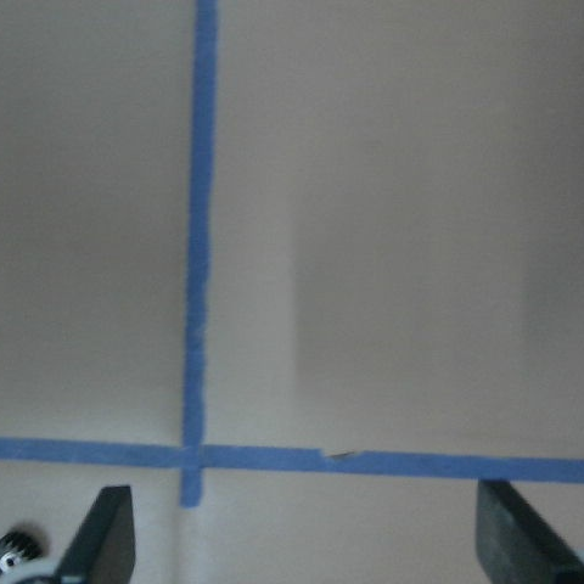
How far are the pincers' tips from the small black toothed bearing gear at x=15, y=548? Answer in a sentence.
Distance from the claw tips to the small black toothed bearing gear at x=15, y=548 is estimated at 16.1cm.

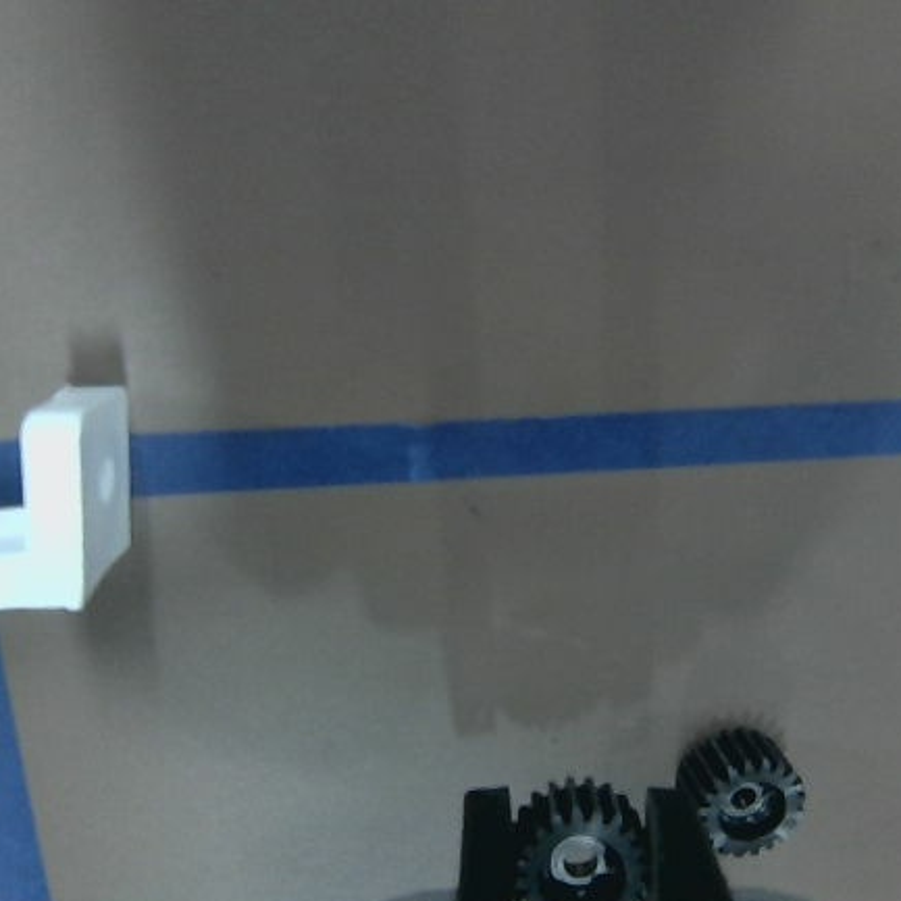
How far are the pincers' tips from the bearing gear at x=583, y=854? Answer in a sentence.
Distance from the claw tips to the bearing gear at x=583, y=854 is estimated at 0.3cm.

